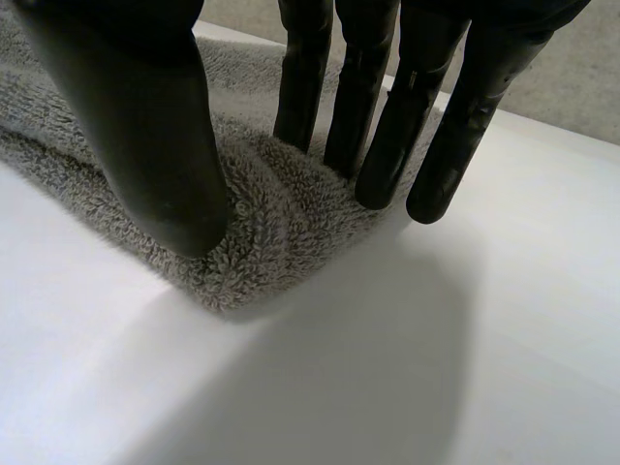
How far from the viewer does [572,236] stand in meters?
0.219

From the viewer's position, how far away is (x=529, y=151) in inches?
15.10

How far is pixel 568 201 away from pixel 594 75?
36.5cm

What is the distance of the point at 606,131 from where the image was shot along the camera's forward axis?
528 mm

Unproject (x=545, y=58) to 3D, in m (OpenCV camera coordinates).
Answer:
(0.338, -0.241, 0.533)

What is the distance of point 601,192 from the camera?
0.310 metres

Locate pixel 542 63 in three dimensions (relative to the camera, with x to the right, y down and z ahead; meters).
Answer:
(0.335, -0.236, 0.538)

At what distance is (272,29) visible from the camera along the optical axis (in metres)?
0.742

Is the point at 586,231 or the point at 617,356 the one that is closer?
the point at 617,356

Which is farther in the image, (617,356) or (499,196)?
(499,196)

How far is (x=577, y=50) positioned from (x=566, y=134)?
0.111m

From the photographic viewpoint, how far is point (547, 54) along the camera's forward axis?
531mm

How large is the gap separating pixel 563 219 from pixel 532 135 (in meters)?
0.286

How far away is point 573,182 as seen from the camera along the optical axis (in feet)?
1.044

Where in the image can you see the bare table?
(436, 368)

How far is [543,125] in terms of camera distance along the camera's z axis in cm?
54.2

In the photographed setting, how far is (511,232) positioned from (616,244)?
0.214ft
